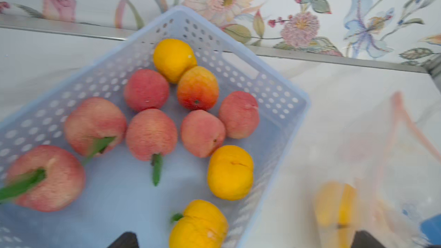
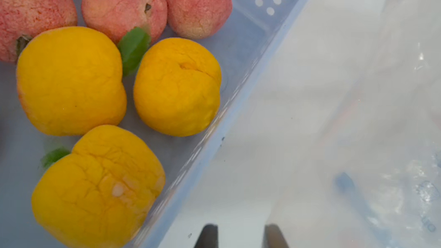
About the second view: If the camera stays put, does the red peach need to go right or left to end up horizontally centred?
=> right
